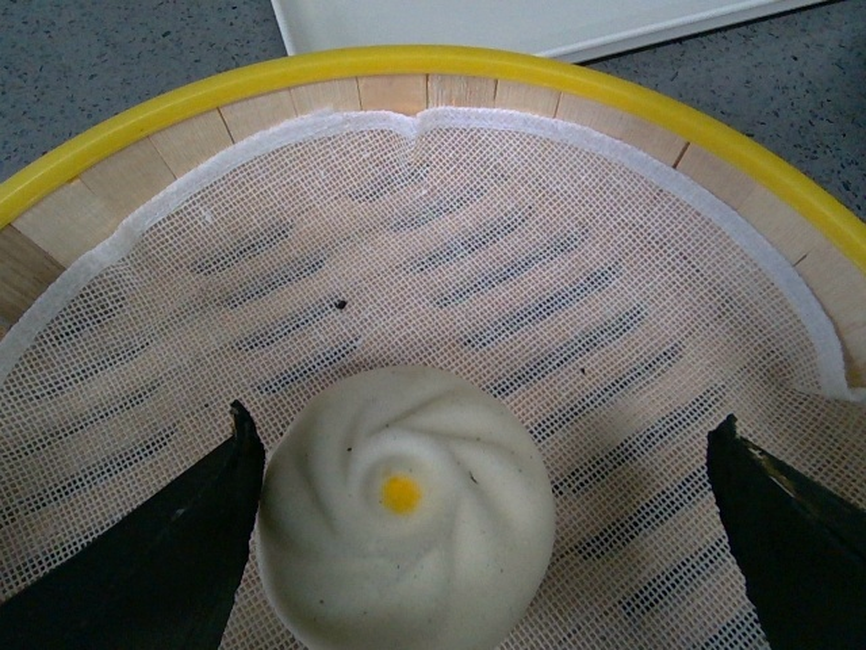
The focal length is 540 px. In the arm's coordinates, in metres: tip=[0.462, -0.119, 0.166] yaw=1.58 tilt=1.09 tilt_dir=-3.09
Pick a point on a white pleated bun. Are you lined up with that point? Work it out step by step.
White pleated bun: pixel (403, 504)
Where the gripper would land if lowered vertically: (479, 446)
Offset right in the image ≈ -0.012 m
Offset up in the image ≈ -0.014 m
Image right, in the arm's axes = (cos(yaw), sin(yaw)) = (cos(1.58), sin(1.58)) = (-0.009, 1.000)
Image up, in the arm's axes = (-sin(yaw), cos(yaw)) = (-1.000, -0.009)
Move = offset right × image right + offset up × image up = -0.012 × (-0.009, 1.000) + (-0.014) × (-1.000, -0.009) = (0.014, -0.012) m
Target = tip + move = (0.462, -0.119) + (0.014, -0.012) = (0.476, -0.131) m
Length of the move = √(0.014² + (-0.012)²) = 0.018 m
Lined up (within 0.02 m)? 0.018 < 0.02, so yes
